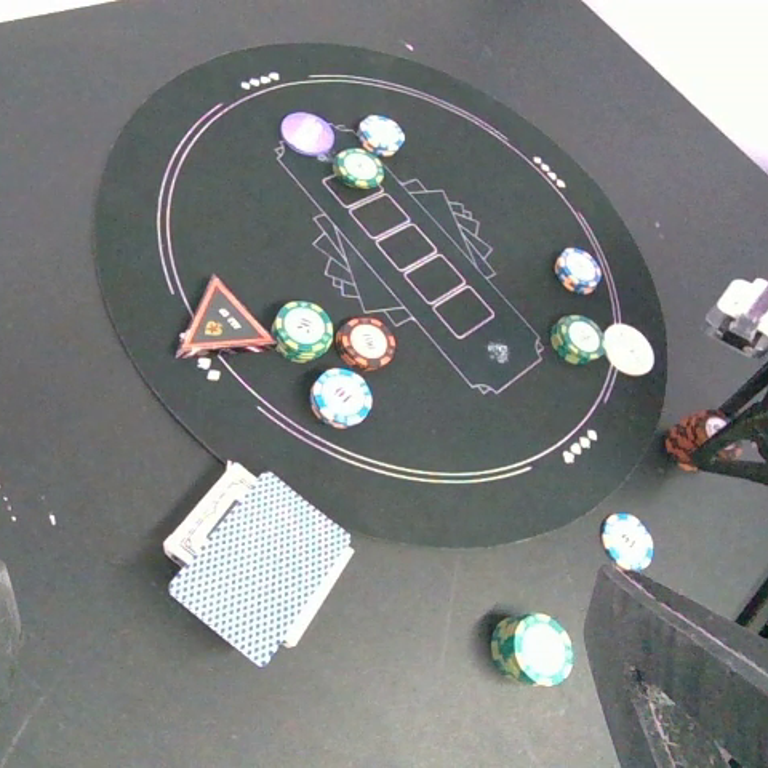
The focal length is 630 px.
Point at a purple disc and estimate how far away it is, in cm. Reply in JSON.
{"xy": [308, 132], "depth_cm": 53.8}
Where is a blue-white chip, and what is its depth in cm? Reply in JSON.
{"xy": [628, 541], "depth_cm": 44.3}
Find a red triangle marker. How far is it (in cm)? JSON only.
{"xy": [223, 317], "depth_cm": 42.8}
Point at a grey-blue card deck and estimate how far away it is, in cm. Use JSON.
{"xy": [261, 564], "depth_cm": 33.8}
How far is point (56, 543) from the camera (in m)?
0.35
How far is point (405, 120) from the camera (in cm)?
58.3
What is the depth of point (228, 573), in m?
0.33
